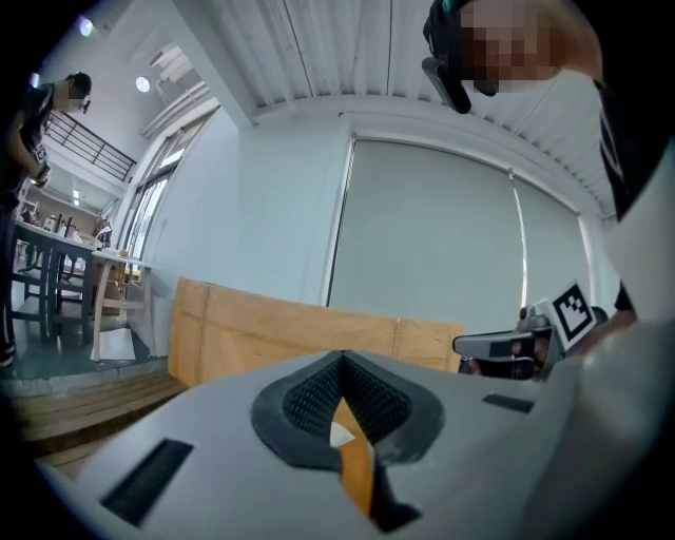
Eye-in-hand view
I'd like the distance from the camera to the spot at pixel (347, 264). Roughly 1088 millimetres.
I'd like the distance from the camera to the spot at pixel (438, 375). Roughly 63 millimetres.
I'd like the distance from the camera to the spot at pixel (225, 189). Roughly 1152 millimetres.
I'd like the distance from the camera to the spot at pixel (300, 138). Roughly 1155 millimetres.
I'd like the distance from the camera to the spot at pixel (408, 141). Roughly 1207 millimetres.
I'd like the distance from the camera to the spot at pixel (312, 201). Roughly 1007 millimetres.
